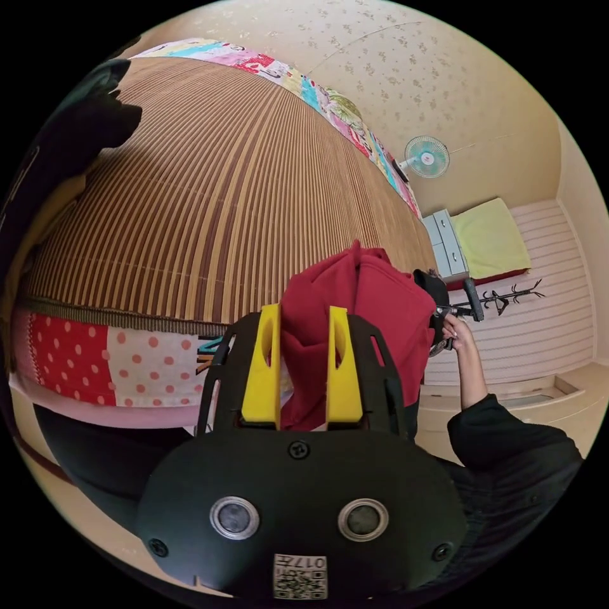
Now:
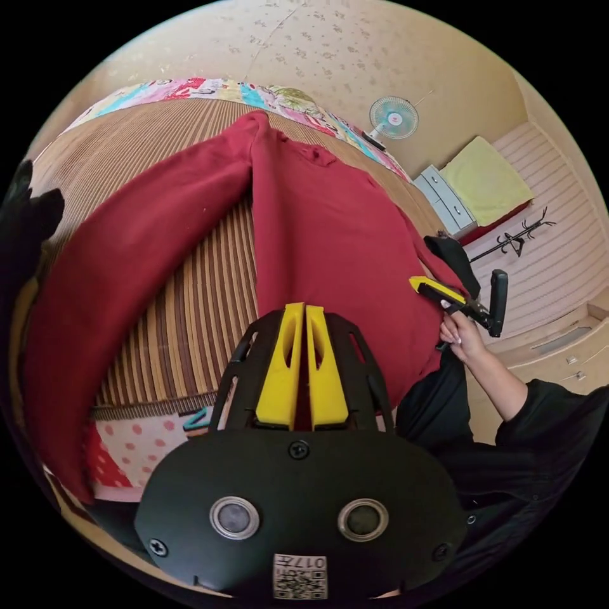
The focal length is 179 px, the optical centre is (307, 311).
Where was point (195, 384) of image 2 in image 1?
[221, 314]
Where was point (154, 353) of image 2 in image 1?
[193, 280]
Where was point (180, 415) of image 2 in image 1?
[200, 337]
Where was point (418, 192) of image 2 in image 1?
[423, 230]
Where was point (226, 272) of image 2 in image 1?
[264, 241]
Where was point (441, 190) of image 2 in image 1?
[445, 234]
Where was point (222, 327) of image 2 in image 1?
[252, 279]
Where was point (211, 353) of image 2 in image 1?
[240, 295]
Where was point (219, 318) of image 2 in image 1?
[251, 272]
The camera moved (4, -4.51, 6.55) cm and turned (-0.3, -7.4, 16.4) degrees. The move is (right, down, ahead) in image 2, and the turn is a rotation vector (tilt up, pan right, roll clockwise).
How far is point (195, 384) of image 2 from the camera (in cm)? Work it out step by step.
In image 1: (221, 314)
Lens distortion: too large to triangulate
Estimated depth ≈ 15.4 cm
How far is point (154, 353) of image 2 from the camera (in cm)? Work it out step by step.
In image 1: (193, 280)
Lens distortion: too large to triangulate
Estimated depth ≈ 14.0 cm
